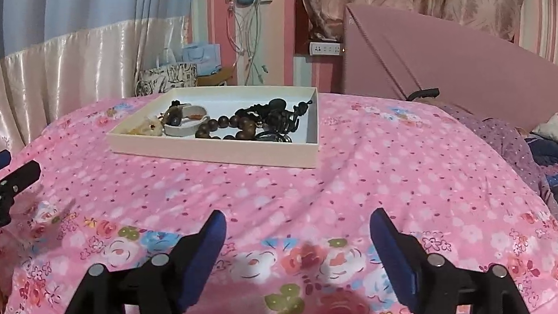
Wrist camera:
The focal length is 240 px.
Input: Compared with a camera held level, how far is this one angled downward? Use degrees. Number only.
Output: 30
